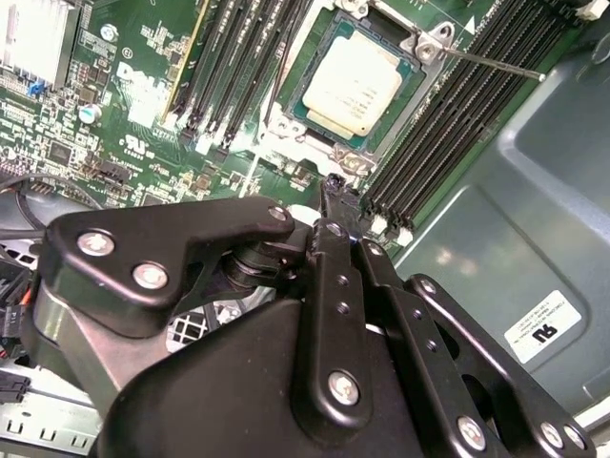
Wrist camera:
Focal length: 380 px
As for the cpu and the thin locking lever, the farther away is the cpu.
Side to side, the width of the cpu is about 4.3cm.
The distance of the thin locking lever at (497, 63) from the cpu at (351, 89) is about 7.1cm.
